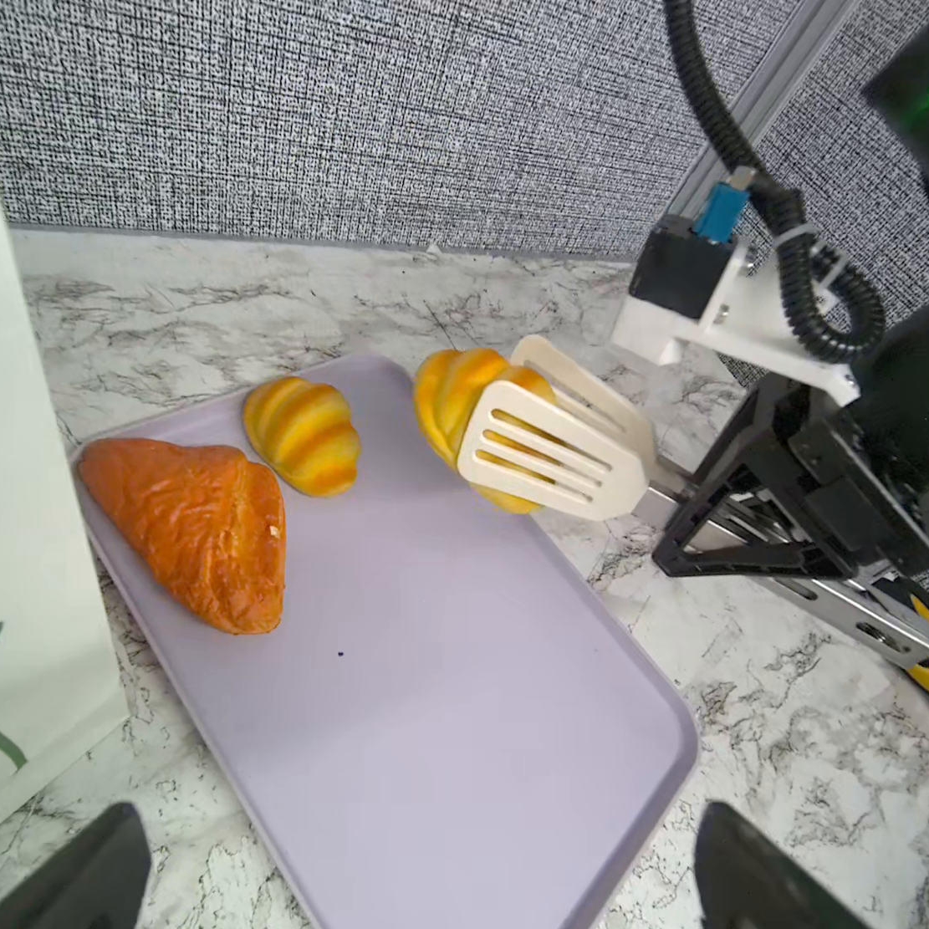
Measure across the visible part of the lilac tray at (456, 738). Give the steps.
Real span ≈ 27.3 cm
Edges: (233, 788), (587, 583)
Span in the image = √((587 - 233)² + (788 - 583)²) = 409 px
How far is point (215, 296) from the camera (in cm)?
47.0
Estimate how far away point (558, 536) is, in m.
0.453
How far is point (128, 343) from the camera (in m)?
0.413
